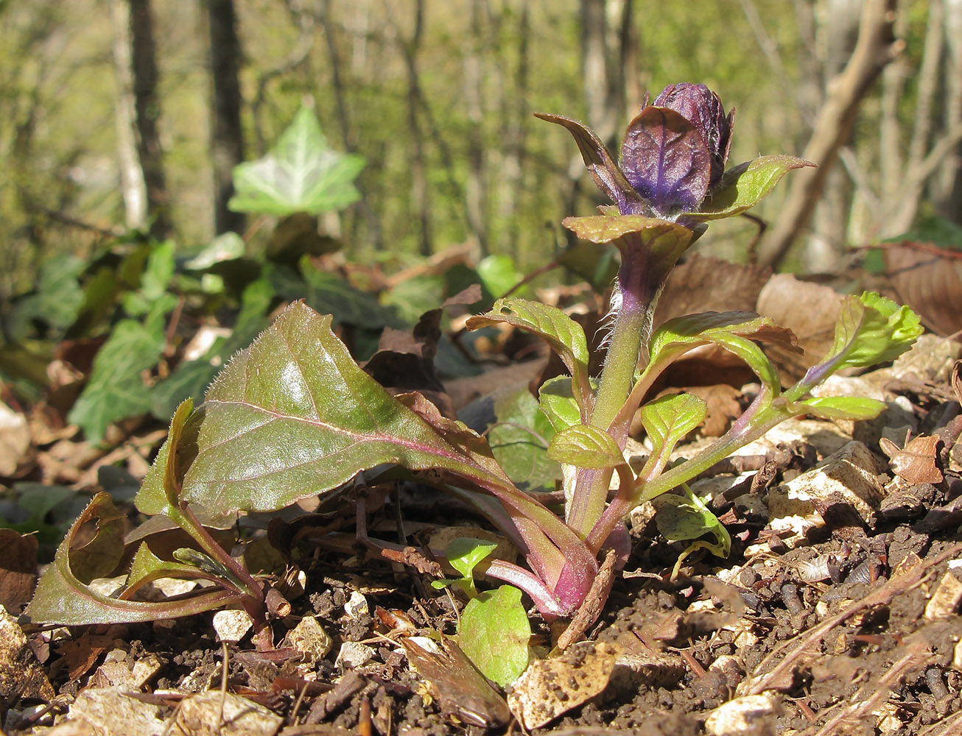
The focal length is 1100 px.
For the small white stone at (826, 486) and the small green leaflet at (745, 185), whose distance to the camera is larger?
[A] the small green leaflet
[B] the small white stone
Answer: [B]
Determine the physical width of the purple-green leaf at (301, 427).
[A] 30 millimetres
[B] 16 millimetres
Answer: [A]
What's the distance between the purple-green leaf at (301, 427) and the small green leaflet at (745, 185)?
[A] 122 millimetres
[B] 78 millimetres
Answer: [B]
